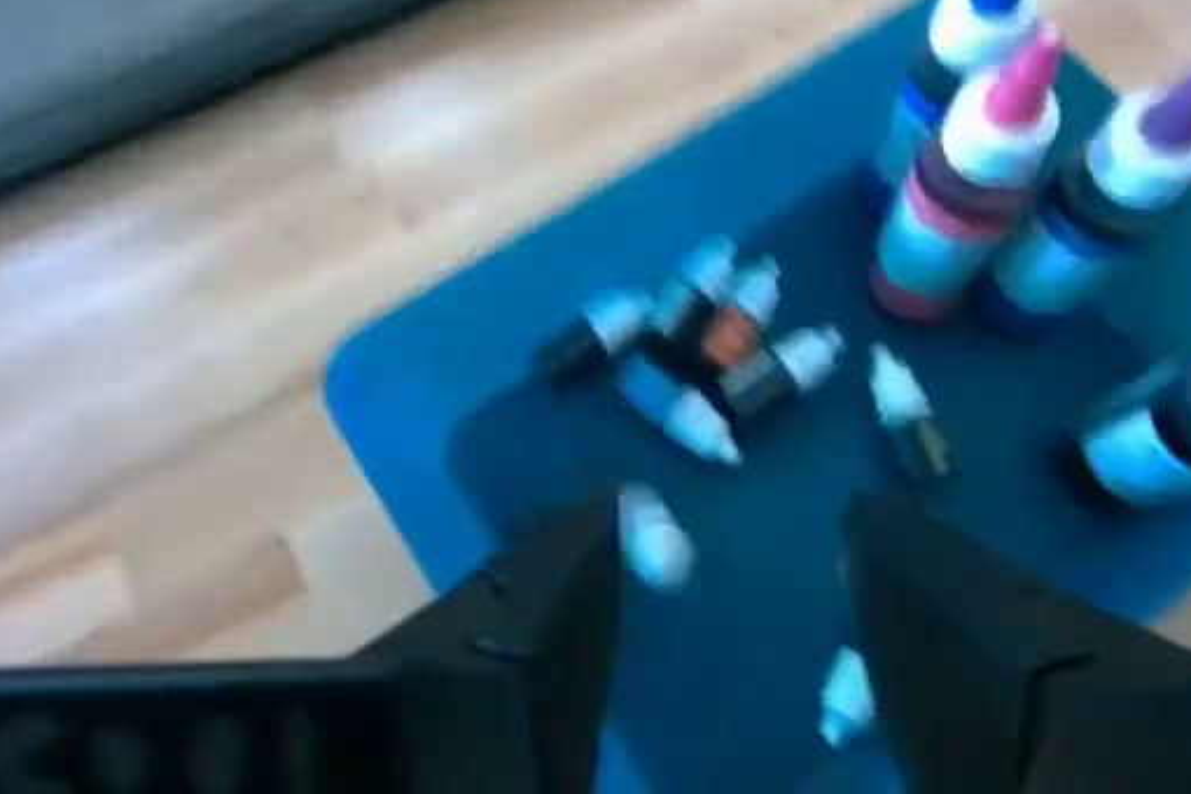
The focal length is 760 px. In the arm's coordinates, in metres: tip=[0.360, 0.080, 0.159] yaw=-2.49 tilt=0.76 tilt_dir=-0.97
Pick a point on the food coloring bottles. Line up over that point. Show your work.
Food coloring bottles: pixel (1014, 176)
Where the gripper would land: (677, 626)
Gap right in the image ≈ 0.086 m
Gap up in the image ≈ 0.107 m
Image right, in the arm's axes = (cos(yaw), sin(yaw)) = (cos(-2.49), sin(-2.49)) = (-0.795, -0.606)
Image up, in the arm's axes = (-sin(yaw), cos(yaw)) = (0.606, -0.795)
Move = gap right * image right + gap up * image up = 0.086 * (-0.795, -0.606) + 0.107 * (0.606, -0.795) = (-0.004, -0.137) m
New position = tip + move = (0.360, 0.080) + (-0.004, -0.137) = (0.356, -0.057) m
Length of the move = sqrt((-0.004)^2 + (-0.137)^2) = 0.137 m
Lined up before the move (within 0.02 m)? 0.137 >= 0.02, so no
